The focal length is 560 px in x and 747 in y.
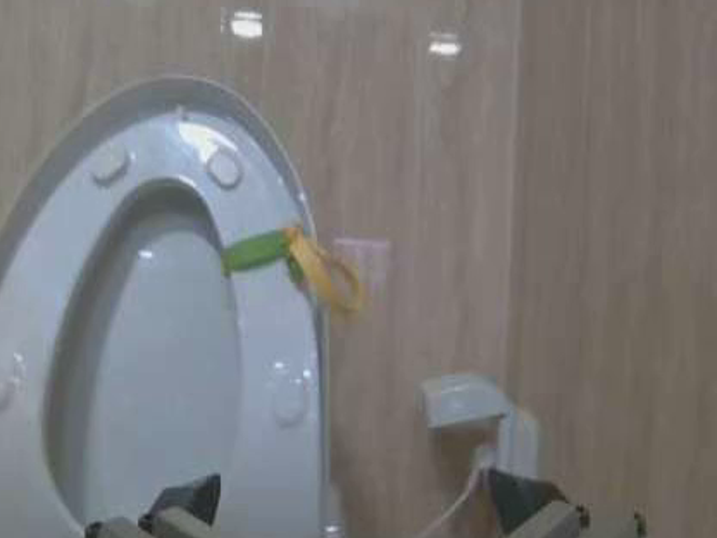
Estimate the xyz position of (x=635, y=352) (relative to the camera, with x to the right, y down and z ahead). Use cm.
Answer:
(26.6, 6.1, 54.5)

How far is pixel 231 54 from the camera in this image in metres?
0.904

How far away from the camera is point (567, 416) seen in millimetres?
682

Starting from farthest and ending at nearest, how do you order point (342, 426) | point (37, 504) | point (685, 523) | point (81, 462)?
point (342, 426) > point (81, 462) > point (37, 504) > point (685, 523)

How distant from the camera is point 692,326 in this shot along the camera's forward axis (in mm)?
463

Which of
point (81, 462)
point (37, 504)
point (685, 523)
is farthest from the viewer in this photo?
point (81, 462)

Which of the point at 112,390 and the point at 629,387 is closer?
the point at 629,387

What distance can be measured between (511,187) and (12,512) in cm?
75.5

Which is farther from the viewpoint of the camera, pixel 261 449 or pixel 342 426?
pixel 342 426

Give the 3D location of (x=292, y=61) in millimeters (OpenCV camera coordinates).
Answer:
(-108, -250, 910)

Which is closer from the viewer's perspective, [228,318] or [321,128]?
[228,318]

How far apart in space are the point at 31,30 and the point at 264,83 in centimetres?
37.5

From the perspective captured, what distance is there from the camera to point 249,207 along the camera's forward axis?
2.011 feet

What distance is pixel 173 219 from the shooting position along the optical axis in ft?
2.114

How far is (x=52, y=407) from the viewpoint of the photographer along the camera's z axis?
0.558 metres

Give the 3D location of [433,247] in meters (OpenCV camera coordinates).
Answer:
(0.117, -0.025, 0.897)

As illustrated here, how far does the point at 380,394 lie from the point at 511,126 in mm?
385

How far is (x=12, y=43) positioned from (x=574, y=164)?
2.800 ft

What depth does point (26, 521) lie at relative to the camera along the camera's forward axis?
514mm

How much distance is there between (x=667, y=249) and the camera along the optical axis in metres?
0.501

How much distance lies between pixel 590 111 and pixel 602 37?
0.201 feet

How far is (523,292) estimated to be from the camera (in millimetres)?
851

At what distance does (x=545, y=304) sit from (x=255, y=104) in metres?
0.498
